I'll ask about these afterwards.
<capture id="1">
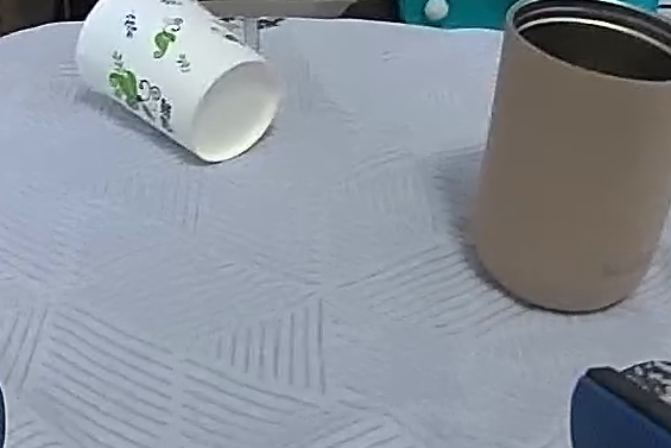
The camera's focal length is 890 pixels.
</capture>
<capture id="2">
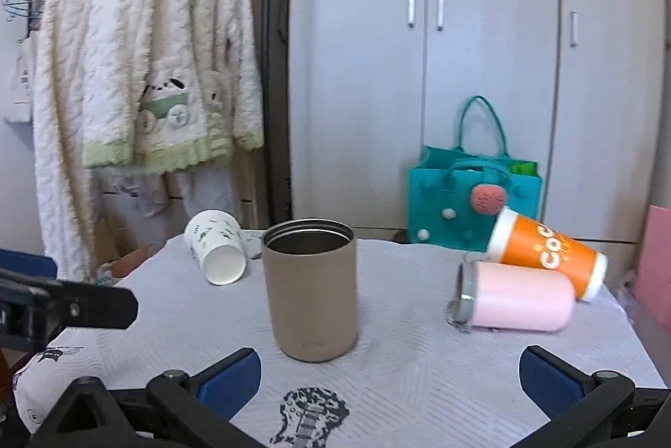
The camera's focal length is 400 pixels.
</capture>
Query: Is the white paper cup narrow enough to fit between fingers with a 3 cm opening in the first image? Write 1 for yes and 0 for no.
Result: 0
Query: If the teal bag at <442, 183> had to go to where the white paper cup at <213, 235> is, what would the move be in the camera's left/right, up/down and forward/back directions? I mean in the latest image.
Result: left by 31.7 cm, down by 13.8 cm and back by 42.6 cm
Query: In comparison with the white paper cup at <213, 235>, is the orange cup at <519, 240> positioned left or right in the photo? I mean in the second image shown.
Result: right
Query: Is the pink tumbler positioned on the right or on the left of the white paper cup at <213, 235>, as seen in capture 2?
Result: right
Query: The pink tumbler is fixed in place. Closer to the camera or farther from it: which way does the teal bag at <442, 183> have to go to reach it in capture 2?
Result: closer
